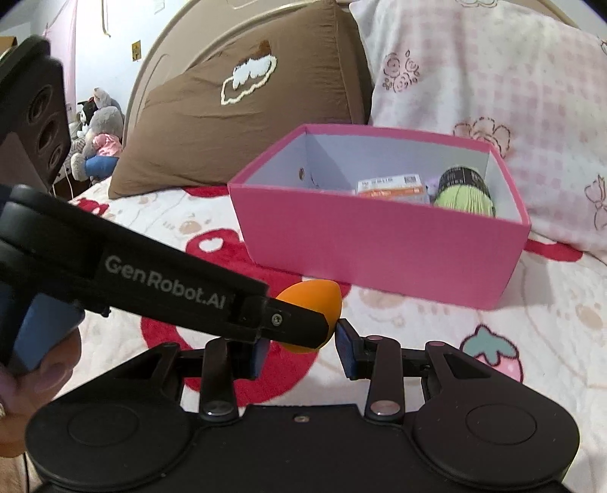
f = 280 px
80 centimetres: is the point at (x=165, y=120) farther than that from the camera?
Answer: No.
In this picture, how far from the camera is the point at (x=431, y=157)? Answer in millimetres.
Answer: I'd estimate 349 millimetres.
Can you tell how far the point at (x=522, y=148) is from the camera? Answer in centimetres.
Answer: That's 28.7 centimetres.
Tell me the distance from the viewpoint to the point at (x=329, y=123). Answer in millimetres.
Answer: Roughly 423 millimetres from the viewpoint.
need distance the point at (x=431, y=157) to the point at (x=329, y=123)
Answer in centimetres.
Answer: Roughly 17.5 centimetres.
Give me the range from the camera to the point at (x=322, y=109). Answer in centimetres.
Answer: That's 41.7 centimetres.
